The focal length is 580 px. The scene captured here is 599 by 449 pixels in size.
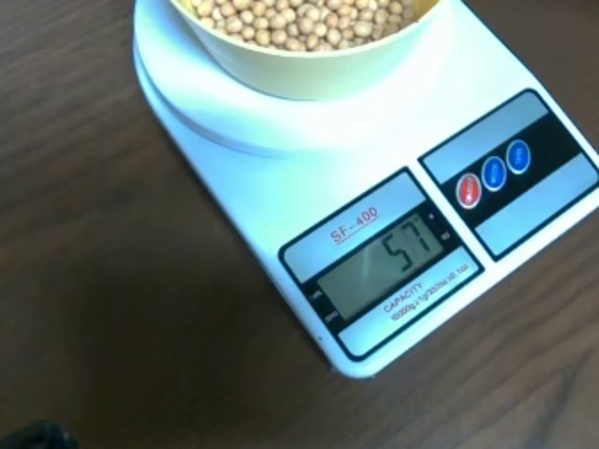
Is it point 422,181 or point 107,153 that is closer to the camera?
point 422,181

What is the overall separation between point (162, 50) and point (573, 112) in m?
0.196

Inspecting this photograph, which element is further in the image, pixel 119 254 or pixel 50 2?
pixel 50 2

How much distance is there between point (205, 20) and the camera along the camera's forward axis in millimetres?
240

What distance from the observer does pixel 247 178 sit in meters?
0.246

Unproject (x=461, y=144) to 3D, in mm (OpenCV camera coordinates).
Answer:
(71, -35, 251)

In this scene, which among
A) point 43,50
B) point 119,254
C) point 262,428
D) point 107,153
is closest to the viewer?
point 262,428

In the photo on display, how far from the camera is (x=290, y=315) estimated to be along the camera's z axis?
245mm

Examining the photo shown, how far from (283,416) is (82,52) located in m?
0.205

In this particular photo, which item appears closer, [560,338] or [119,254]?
[560,338]

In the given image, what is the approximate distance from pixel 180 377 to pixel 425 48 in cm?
17.5

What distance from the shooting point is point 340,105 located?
0.239 m

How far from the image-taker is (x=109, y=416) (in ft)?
0.763

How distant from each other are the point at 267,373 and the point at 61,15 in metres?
0.215

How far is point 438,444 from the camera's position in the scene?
0.221 metres

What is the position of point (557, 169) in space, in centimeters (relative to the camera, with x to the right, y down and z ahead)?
(11.5, -2.5, 24.8)

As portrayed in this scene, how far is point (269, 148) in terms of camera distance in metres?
0.241

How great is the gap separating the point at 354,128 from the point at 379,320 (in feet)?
0.266

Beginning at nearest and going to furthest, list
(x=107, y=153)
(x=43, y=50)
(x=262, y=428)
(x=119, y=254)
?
(x=262, y=428) → (x=119, y=254) → (x=107, y=153) → (x=43, y=50)

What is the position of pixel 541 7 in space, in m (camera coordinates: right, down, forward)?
(0.130, -0.117, 0.305)

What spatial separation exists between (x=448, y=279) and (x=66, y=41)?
0.224m

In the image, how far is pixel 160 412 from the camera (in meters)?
0.232

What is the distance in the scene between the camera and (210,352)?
0.241 m
